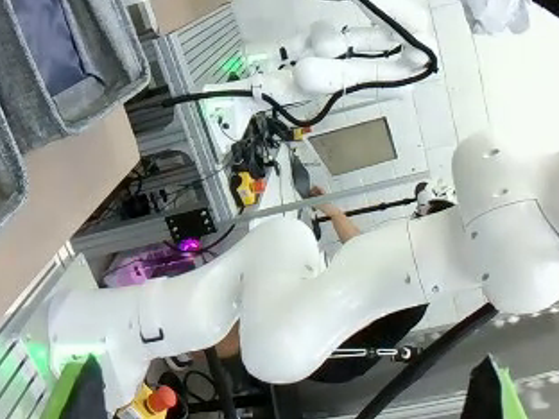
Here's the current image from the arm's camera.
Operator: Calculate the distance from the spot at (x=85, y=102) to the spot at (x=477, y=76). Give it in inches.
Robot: ~115.7 inches
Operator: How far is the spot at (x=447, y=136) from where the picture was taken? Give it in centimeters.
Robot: 355.3 centimeters or so.
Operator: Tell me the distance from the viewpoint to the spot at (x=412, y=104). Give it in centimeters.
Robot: Somewhere near 349.3 centimeters.
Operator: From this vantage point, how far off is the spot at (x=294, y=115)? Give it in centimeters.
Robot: Looks like 223.3 centimeters.
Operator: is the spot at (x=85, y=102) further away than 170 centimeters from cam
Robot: no
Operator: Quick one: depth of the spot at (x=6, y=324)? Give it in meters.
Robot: It's roughly 0.824 meters from the lens.
